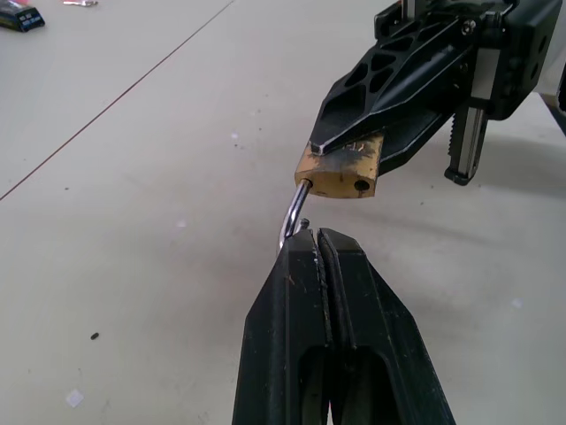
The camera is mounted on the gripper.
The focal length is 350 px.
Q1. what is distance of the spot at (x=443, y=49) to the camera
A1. 11.9 centimetres

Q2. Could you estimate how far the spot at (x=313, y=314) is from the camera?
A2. 6.3 centimetres

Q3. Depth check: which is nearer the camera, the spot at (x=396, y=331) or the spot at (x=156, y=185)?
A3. the spot at (x=396, y=331)

